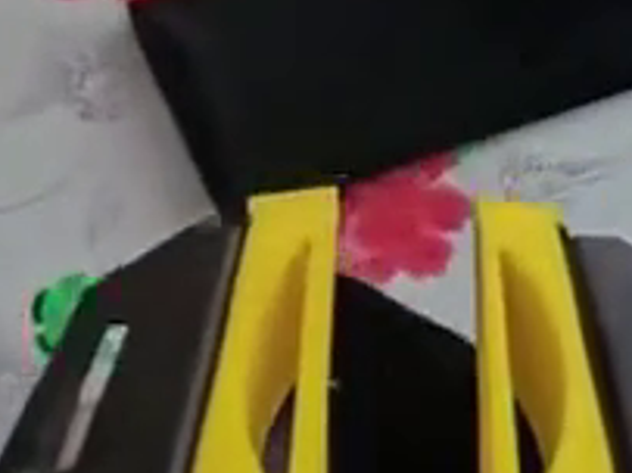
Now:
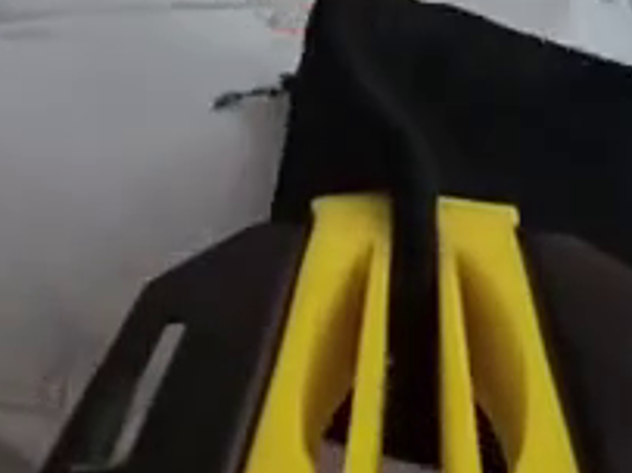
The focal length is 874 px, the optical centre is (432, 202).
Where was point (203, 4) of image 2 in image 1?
out of view
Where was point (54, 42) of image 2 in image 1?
out of view
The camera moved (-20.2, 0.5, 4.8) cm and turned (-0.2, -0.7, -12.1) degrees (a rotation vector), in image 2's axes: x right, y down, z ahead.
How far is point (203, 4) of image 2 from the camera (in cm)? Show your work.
Match in image 1: out of view, so can't triangulate
Depth by eye ≈ 27.1 cm
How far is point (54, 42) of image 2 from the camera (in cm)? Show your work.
Match in image 1: out of view, so can't triangulate
Depth by eye ≈ 25.2 cm
